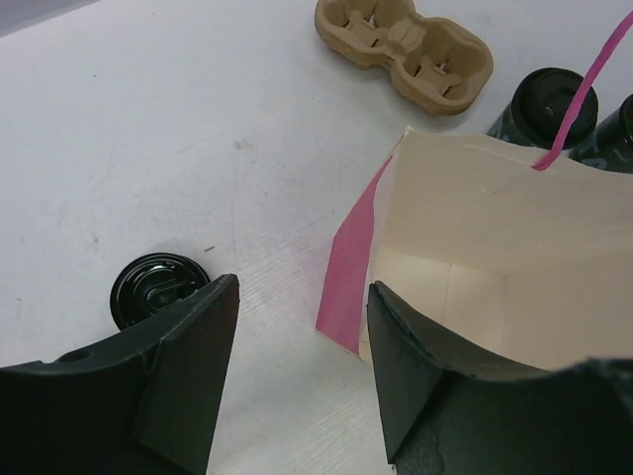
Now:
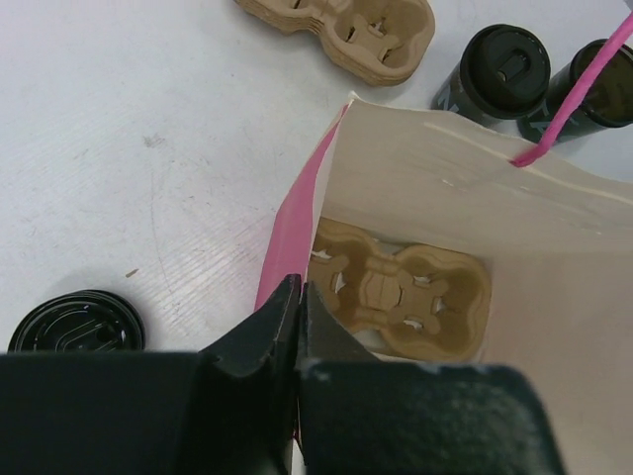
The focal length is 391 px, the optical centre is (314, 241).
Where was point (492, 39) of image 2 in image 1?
[541, 79]
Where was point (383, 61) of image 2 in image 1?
[444, 95]
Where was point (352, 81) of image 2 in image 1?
[414, 111]
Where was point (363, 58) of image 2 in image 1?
[425, 90]
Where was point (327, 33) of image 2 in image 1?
[397, 68]
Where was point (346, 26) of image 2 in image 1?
[414, 63]
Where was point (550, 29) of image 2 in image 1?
[610, 78]
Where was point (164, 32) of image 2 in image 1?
[262, 60]
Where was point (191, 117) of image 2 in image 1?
[274, 128]
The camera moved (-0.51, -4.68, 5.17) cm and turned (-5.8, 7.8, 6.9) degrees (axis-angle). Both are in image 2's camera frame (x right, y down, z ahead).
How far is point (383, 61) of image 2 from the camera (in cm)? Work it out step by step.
Match in image 1: (444, 95)
Lens distortion: small
With the camera's turn undone = (444, 95) rotated by (5.8, -7.8, -6.9) degrees = (371, 42)
Shift in y = 42 - 61 = -19 px
Pixels from centre = 42 - 241 = -199 px
Depth = (focal length * move down - pixels from centre * move ahead) / shift = (391 * (-4.68) - (-199) * 5.17) / (-19) = (-1829.88 - (-1028.83)) / (-19) = -801.05 / (-19) = 42.2 cm
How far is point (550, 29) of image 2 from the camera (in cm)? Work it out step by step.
Match in image 1: (610, 78)
Lens distortion: small
With the camera's turn undone = (610, 78) rotated by (5.8, -7.8, -6.9) degrees = (524, 15)
Shift in x = 524 - 550 = -26 px
Pixels from centre = 524 - 314 = 210 px
Depth = (focal length * move right - pixels from centre * move ahead) / shift = (391 * (-0.51) - 210 * 5.17) / (-26) = (-199.41 - 1085.7) / (-26) = -1285.11 / (-26) = 49.4 cm
